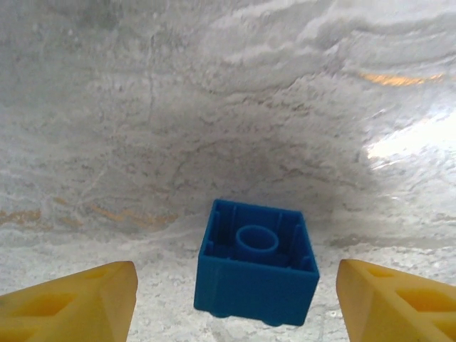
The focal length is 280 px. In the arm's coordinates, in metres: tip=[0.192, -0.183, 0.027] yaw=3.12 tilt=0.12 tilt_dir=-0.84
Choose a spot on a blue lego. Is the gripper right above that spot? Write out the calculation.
Blue lego: at (257, 263)
Spot straight below the gripper: (235, 276)
Offset right in the image: about 0.007 m
Offset up in the image: about 0.015 m
Image right, in the arm's axes = (cos(yaw), sin(yaw)) = (cos(3.12), sin(3.12)) = (-1.000, 0.022)
Image up, in the arm's axes = (-sin(yaw), cos(yaw)) = (-0.022, -1.000)
Move = offset right * image right + offset up * image up = 0.007 * (-1.000, 0.022) + 0.015 * (-0.022, -1.000) = (-0.007, -0.015) m
Target = tip + move = (0.192, -0.183) + (-0.007, -0.015) = (0.185, -0.198) m
Length of the move = sqrt((-0.007)^2 + (-0.015)^2) = 0.017 m
Lined up (within 0.02 m)? 0.017 < 0.02, so yes
